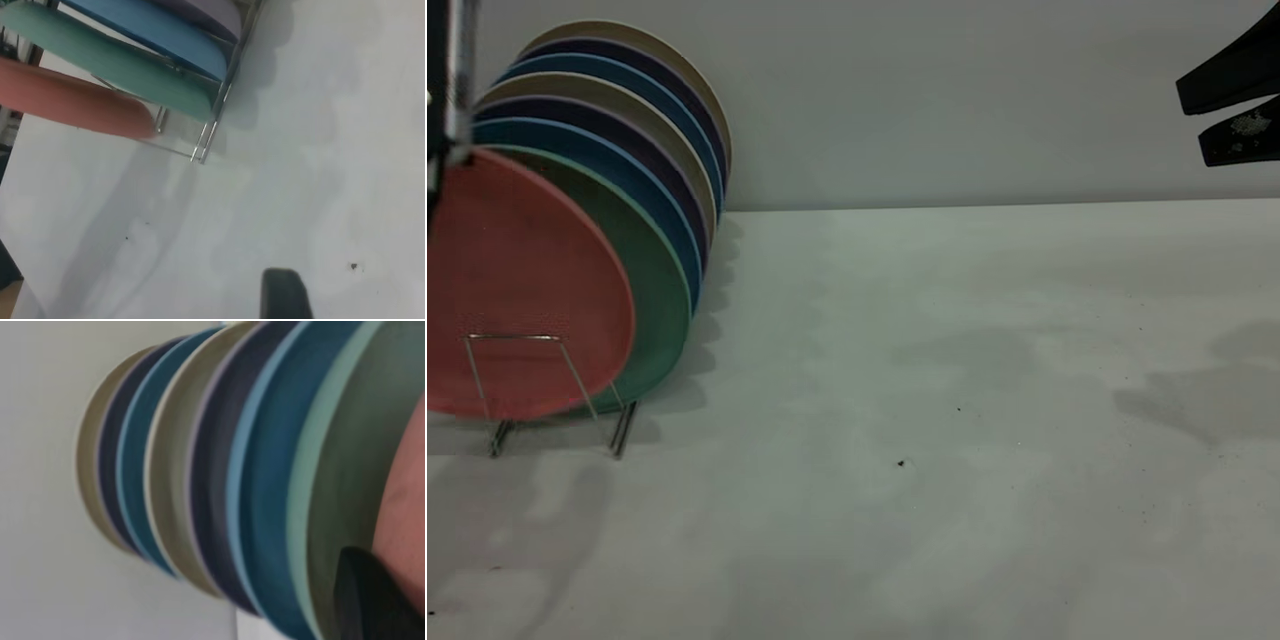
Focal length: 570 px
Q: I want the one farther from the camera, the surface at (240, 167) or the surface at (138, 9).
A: The surface at (240, 167)
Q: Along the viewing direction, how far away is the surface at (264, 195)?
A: Around 47 cm
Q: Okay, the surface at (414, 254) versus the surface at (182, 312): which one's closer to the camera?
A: The surface at (414, 254)
